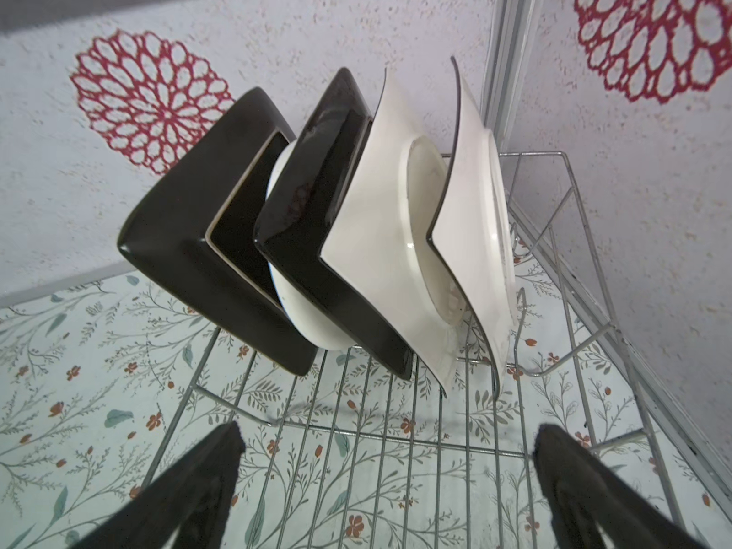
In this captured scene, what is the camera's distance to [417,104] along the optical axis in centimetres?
46.8

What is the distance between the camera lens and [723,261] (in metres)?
0.25

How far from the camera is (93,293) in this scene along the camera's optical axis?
0.48 metres

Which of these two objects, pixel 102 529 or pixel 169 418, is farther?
pixel 169 418

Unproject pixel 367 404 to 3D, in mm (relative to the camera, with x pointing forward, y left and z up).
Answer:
(332, -3, -129)

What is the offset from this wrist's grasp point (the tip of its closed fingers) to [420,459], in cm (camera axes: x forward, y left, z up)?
(20.0, -4.7, -11.8)

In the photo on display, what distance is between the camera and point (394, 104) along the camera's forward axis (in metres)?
0.24

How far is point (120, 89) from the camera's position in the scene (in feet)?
1.23

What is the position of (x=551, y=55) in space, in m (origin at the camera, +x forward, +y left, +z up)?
(0.365, -0.236, 0.261)

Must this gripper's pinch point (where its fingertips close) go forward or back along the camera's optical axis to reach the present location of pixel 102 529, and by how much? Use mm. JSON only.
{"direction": "back", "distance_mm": 31}

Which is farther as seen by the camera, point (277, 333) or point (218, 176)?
point (277, 333)

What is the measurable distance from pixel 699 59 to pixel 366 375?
0.40 meters

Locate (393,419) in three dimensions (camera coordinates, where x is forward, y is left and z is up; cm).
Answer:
(32.0, -3.0, -14.0)

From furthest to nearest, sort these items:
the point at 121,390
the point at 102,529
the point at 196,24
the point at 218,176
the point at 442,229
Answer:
1. the point at 121,390
2. the point at 196,24
3. the point at 218,176
4. the point at 442,229
5. the point at 102,529

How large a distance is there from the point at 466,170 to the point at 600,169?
283 mm

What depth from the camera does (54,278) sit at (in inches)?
20.52

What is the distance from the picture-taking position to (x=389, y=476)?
293 mm

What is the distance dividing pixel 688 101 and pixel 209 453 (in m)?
0.40

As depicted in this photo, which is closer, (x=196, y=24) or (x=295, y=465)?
(x=295, y=465)

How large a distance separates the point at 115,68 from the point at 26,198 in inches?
8.73

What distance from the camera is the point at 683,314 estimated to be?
0.29m

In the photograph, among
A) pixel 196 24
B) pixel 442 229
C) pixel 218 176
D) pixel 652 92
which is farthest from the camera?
pixel 196 24

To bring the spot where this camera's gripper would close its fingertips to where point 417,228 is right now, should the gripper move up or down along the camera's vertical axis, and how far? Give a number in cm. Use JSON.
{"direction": "up", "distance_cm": 7.9}

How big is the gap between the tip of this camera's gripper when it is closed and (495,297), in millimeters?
136

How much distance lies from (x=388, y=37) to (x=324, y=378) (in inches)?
16.07

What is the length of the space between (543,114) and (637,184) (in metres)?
0.17

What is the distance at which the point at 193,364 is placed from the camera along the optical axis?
393mm
